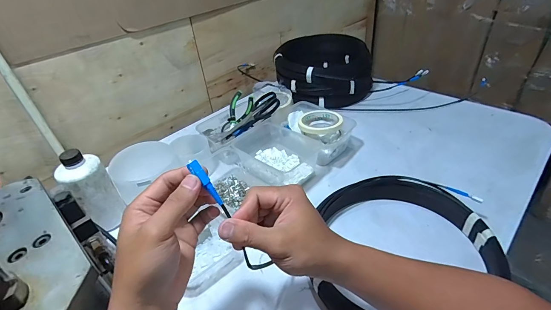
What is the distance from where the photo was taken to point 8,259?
0.266m

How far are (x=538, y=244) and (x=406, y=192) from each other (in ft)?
3.565

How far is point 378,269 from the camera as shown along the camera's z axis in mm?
295

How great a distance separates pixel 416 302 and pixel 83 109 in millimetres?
808

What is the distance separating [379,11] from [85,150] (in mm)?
1365

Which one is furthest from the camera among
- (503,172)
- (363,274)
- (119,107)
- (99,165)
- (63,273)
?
(119,107)

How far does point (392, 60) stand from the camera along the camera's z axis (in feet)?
4.968

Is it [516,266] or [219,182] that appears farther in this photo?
[516,266]

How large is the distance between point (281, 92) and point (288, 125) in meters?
0.144

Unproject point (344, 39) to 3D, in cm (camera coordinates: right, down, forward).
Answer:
(21.6, -36.2, 93.6)

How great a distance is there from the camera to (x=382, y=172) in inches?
24.76

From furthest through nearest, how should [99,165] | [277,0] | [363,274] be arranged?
[277,0] → [99,165] → [363,274]

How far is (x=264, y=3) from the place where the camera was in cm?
103.4

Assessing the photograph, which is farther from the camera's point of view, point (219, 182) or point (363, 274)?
point (219, 182)

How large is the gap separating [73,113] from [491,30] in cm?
144.6

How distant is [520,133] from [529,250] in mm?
802

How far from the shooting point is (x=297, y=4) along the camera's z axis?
112.0 cm

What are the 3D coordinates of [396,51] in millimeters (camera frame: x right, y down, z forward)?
(598, -512, 1472)

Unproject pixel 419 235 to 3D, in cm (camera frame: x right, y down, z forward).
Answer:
(24.4, 13.6, 50.5)

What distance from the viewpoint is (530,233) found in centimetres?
122.7

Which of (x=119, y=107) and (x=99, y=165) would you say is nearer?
(x=99, y=165)

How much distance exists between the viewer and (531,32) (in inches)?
41.95

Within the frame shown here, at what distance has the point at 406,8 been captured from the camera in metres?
1.333
